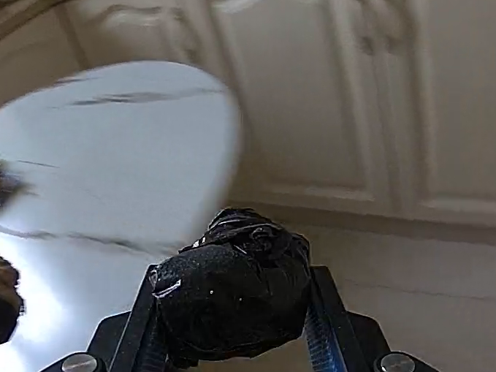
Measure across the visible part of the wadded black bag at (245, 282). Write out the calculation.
Real span ≈ 3.8 cm
Opposite edges: (153, 295), (310, 273)
Span in the image = √((310 - 153)² + (295 - 273)²) = 159 px
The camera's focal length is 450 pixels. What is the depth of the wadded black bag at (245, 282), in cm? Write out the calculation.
Distance = focal length · real span / span in the image = 450 · 3.8 / 159 = 10.8 cm
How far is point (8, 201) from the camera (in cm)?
35.8
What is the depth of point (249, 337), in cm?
9.9
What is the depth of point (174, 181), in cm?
30.0
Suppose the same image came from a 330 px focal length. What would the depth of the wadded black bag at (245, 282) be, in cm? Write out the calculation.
Distance = focal length · real span / span in the image = 330 · 3.8 / 159 = 7.9 cm
